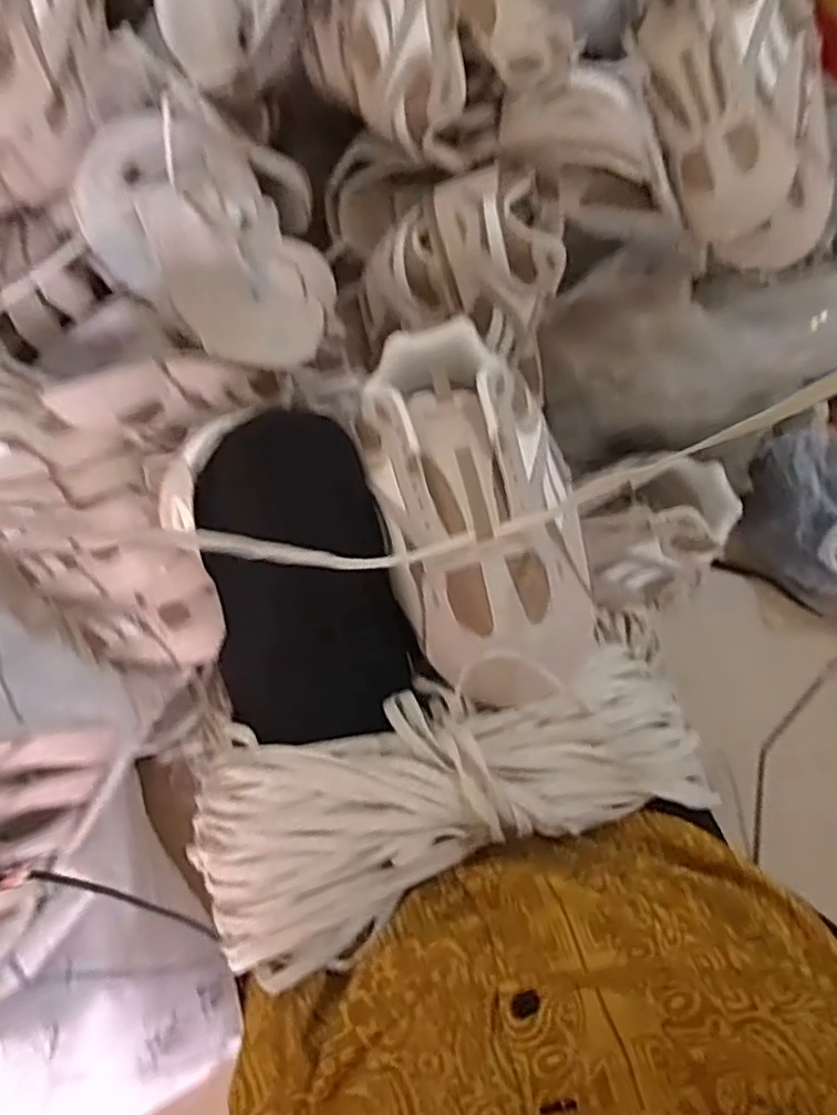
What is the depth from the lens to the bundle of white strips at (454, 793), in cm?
41.2
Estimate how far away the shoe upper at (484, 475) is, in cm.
47.1
